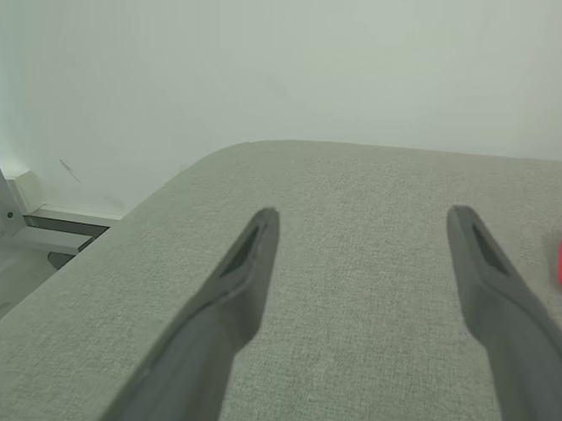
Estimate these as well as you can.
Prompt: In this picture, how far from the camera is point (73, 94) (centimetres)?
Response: 83.7

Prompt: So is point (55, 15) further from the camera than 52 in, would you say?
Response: no

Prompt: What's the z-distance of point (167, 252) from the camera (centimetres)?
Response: 35.4

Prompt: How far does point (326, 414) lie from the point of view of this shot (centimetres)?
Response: 21.2

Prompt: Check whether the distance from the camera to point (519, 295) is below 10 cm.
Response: yes

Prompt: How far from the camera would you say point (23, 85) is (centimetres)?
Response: 86.9

